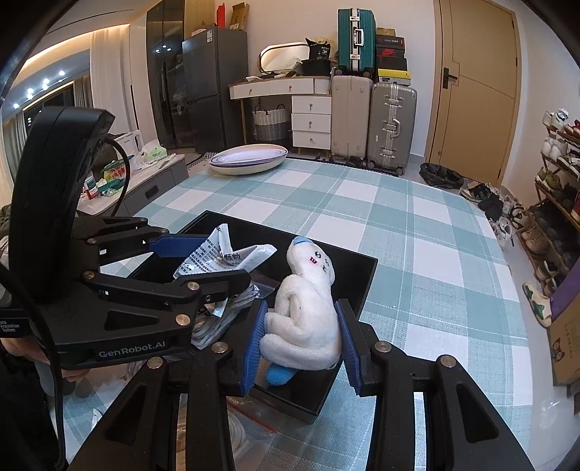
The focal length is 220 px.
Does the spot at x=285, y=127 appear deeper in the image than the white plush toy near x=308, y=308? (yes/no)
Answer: Yes
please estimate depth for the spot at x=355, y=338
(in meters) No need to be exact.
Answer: About 0.08 meters
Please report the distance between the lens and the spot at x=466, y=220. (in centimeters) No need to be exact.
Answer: About 34 centimeters
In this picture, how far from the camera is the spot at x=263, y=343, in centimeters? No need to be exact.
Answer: About 10 centimeters
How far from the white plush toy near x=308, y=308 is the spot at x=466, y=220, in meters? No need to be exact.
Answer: About 0.41 meters
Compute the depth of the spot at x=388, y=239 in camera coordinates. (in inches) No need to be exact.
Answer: About 12 inches
